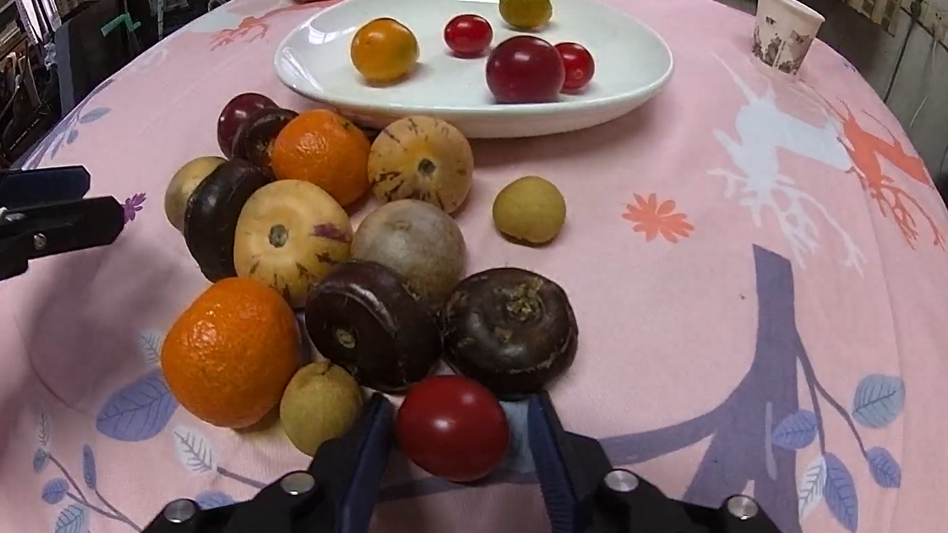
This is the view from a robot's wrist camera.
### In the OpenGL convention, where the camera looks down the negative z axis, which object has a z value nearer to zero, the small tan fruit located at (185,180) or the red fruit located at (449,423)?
the red fruit

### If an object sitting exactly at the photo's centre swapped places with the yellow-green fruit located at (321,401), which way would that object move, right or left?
left

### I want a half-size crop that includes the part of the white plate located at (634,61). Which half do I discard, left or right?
left

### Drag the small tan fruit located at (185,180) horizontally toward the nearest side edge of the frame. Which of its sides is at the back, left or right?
right

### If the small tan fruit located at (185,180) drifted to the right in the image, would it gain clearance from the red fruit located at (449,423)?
no

